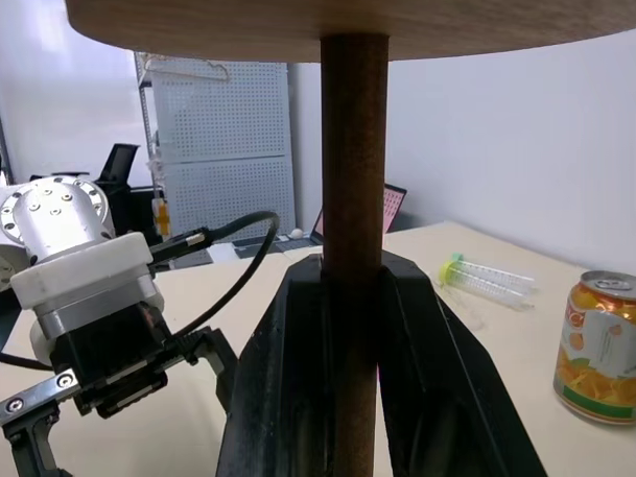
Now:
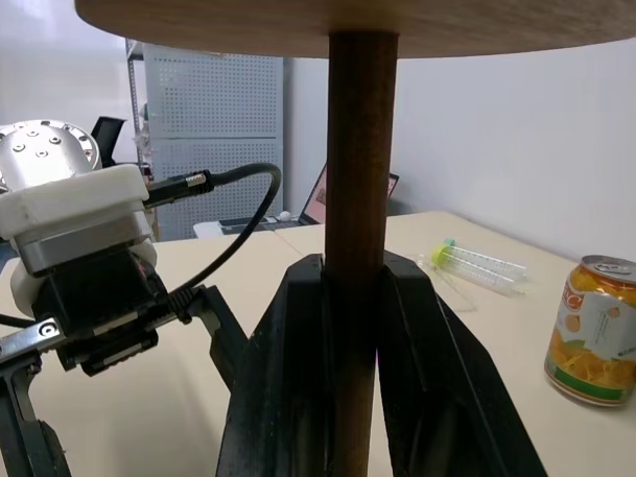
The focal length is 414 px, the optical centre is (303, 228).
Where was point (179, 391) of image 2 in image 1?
[190, 422]
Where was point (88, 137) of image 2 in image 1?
[97, 190]
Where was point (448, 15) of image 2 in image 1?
on the gripper
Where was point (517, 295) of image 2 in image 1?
[526, 309]
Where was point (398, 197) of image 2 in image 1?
[406, 211]
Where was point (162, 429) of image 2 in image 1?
[175, 461]
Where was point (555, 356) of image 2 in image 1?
[562, 374]
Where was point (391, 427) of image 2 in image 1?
on the gripper
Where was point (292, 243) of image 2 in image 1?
hidden
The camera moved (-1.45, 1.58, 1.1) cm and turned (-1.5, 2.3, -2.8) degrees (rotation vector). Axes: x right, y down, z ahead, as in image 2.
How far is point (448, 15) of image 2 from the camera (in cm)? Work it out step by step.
In image 1: it moves with the camera, so can't triangulate
Depth ~ 6.3 cm
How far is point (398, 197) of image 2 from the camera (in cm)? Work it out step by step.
In image 1: (406, 211)
Lens distortion: small
Without the rotation = (406, 211) rotated by (1.5, -2.3, 2.8) degrees = (390, 205)
Disparity in x = 390 - 398 = -8 px, too small to triangulate
Depth ~ 96.1 cm
